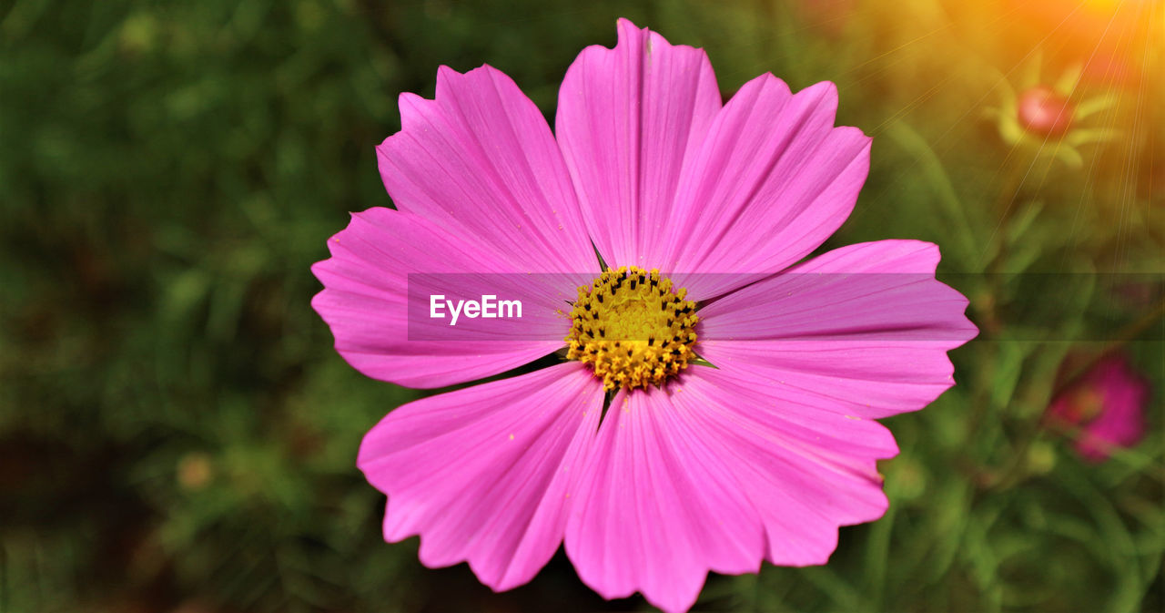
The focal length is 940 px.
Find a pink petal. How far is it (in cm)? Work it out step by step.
Position in the image: (844, 329)
Edge pixels: (702, 338), (972, 324)
Apparent size = √((972 − 702)² + (338 − 324)²) = 270 px
True size ≈ 3.0 cm
Distance from the camera = focal length × true size / apparent size = 940 × 3.0 / 270 = 10.4 cm
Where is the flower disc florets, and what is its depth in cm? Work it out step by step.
Position in the image: (633, 328)
Edge pixels: (571, 320), (694, 336)
Apparent size = √((694 − 571)² + (336 − 320)²) = 124 px
True size ≈ 1.5 cm
Distance from the camera = focal length × true size / apparent size = 940 × 1.5 / 124 = 11.4 cm
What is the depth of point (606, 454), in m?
0.107
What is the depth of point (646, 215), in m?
0.120
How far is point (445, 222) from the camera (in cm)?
10.9
